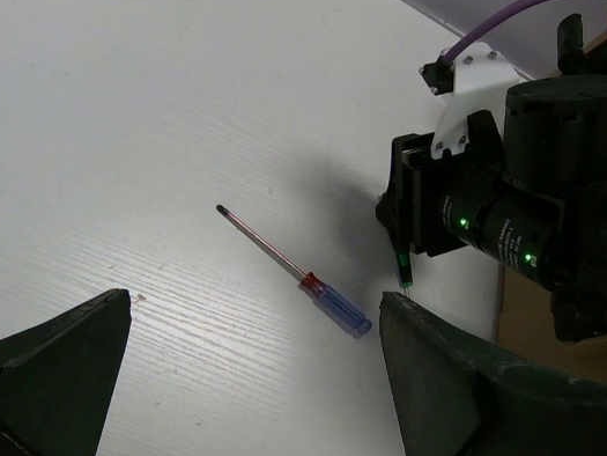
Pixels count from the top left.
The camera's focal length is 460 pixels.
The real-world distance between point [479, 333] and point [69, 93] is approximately 17.6 inches.
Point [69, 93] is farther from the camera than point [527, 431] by 12.1 inches.
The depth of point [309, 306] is 15.7 inches.
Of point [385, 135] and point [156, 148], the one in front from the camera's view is point [156, 148].
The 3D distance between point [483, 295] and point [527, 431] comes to 18.0 inches.
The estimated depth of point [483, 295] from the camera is 19.4 inches.
